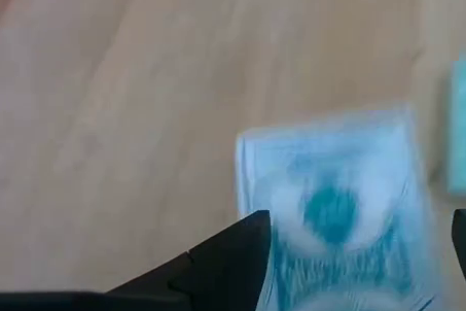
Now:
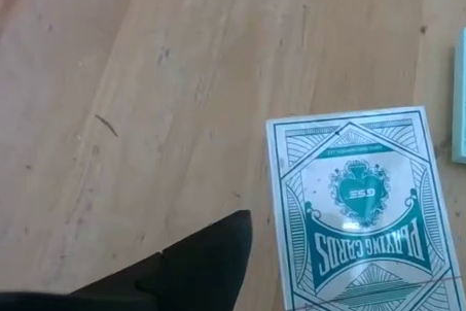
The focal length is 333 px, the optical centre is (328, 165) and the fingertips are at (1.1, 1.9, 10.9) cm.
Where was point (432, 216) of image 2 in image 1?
[413, 236]
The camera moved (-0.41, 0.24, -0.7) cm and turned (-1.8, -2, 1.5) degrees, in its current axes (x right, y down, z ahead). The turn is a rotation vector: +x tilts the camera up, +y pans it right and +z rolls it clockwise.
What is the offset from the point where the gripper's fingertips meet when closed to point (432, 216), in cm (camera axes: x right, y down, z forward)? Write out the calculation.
Match in image 1: (413, 236)
Lens distortion: small
Without the rotation = (413, 236) rotated by (1.8, 2, -1.5) degrees = (427, 223)
Shift in y = 223 - 216 = 7 px, too small to triangulate
Depth ~ 12.7 cm
Right of the camera = (x - centre x) * depth / focal length = (432 - 328) * 12.7 / 333 = 4.0 cm
Down from the camera = (y - centre y) * depth / focal length = (216 - 165) * 12.7 / 333 = 1.9 cm
From the fingertips = (right, down, depth) - fingertips = (4.0, 1.9, 12.7) - (1.1, 1.9, 10.9) = (2.9, 0.0, 1.8) cm
Between the fingers? no
